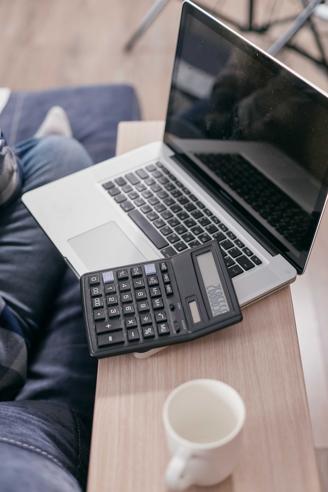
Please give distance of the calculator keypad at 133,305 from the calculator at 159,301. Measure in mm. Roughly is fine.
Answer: 32
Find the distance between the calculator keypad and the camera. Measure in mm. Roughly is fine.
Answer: 635
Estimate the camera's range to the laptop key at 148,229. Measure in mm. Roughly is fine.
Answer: 739
